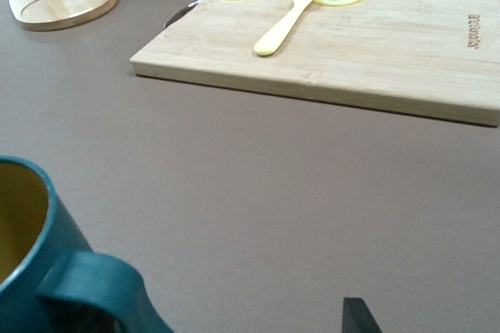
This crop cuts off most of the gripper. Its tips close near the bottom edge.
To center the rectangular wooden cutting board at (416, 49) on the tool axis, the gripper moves 154 millimetres right and 154 millimetres up.
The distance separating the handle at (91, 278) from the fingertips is 64 millimetres.
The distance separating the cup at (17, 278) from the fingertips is 84 millimetres.
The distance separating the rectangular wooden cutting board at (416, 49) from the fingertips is 290 millimetres.
